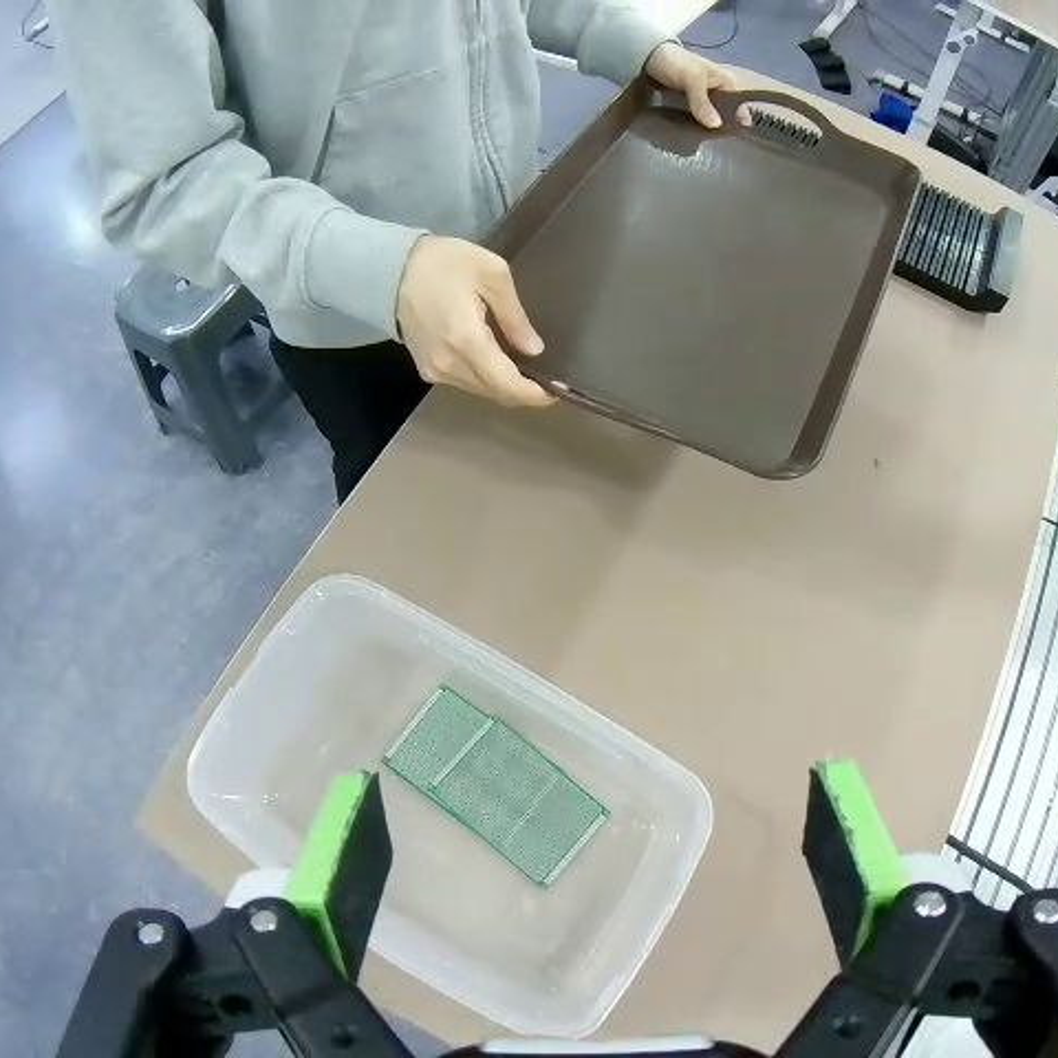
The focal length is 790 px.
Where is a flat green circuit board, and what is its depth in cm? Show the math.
Position in the image: (497, 781)
Edge pixels: (412, 720), (579, 850)
Apparent size = √((579 - 412)² + (850 - 720)²) = 212 px
Real size ≈ 16.3 cm
Depth = focal length · real size / apparent size = 790 · 16.3 / 212 = 60.7 cm
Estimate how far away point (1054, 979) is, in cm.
7.6
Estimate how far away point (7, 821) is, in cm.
126.1
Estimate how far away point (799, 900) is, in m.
0.563
